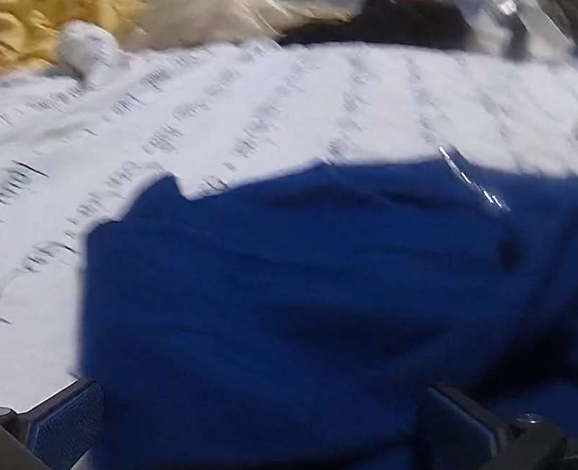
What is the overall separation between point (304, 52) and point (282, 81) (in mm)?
150

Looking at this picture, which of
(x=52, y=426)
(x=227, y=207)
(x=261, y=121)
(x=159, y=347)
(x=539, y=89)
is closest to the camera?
(x=52, y=426)

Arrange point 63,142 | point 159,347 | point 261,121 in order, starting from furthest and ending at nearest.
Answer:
point 261,121 → point 63,142 → point 159,347

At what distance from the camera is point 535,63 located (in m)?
0.663

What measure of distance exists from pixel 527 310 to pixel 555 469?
0.335ft

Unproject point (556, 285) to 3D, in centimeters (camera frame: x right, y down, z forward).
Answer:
(10.3, 1.8, 18.7)

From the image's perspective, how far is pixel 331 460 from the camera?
0.138 meters

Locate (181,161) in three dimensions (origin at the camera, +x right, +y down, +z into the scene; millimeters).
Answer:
(-72, -50, 350)

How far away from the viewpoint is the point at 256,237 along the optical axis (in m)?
0.251

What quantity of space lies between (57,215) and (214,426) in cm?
19.9

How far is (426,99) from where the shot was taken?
1.567ft

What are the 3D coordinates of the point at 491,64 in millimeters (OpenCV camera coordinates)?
(261, -220, 627)

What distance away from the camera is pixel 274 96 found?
1.563 ft

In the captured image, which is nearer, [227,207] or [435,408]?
[435,408]

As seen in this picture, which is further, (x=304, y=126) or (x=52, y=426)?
(x=304, y=126)

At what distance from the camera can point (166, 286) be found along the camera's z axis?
0.192m

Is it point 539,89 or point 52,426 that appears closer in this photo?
point 52,426

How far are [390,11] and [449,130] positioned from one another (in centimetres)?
42.9

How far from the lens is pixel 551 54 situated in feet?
2.454

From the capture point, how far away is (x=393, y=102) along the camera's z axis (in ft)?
1.525

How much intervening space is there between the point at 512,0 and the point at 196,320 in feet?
2.710

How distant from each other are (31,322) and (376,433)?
0.495 feet

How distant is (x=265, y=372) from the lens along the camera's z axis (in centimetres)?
16.0
